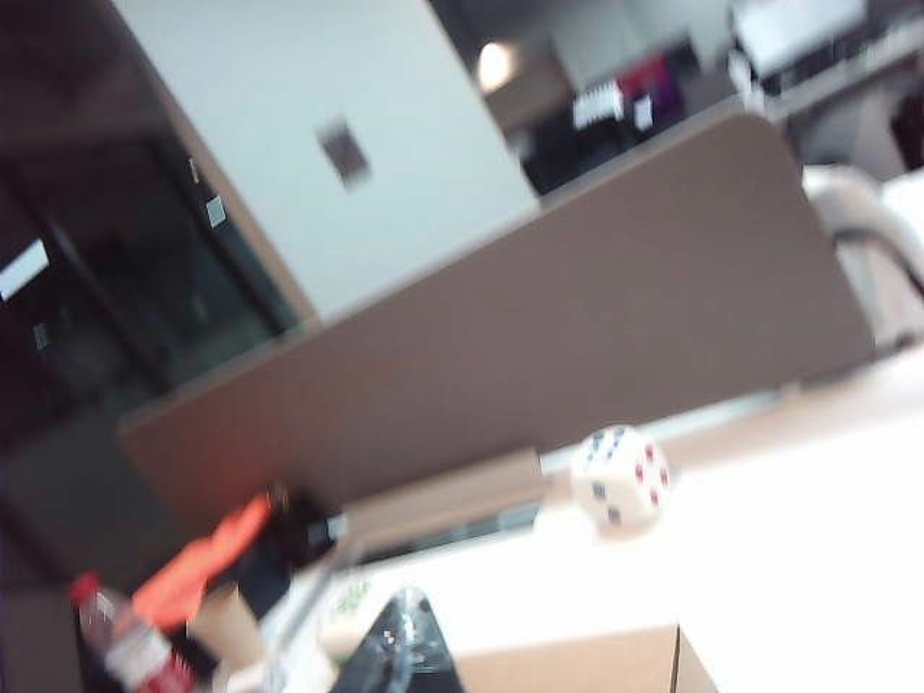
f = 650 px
To reach the box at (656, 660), the hand has to go right.
For the fingertips to be even with the box, the arm must advance 8.1 inches.
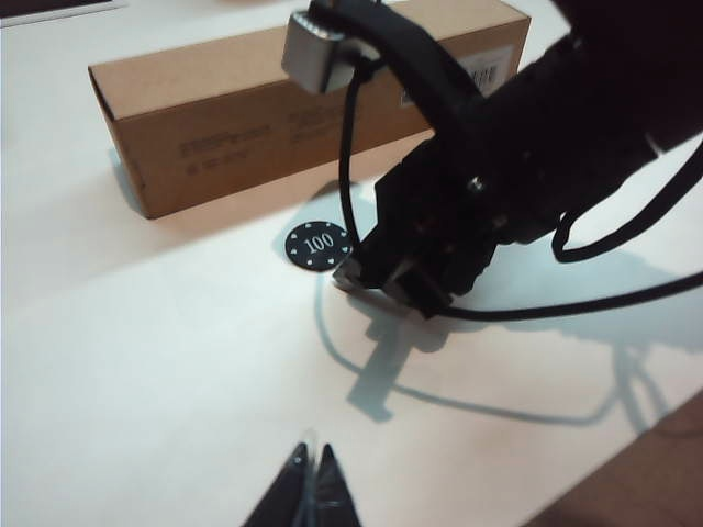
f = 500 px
To reach the box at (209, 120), the hand has to go left.
For the fingertips to be even with the black chip, the arm must advance 7.8 inches.
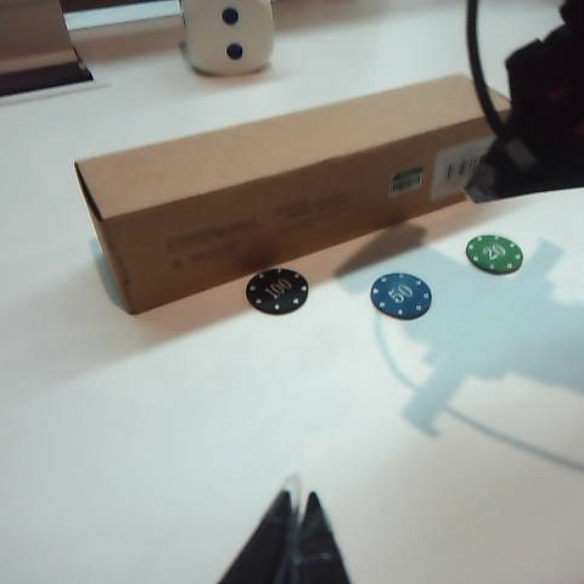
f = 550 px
To reach the box at (200, 212), the hand has to go left.
For the fingertips to be even with the chip at (400, 295), the arm must advance 9.4 inches.
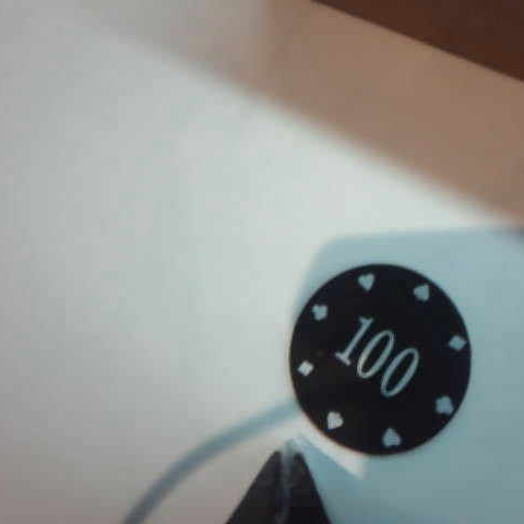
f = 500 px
To reach the black chip at (379, 357), the hand has to go right.
For the fingertips to be even with the black chip at (379, 357), the arm must advance 0.7 inches.
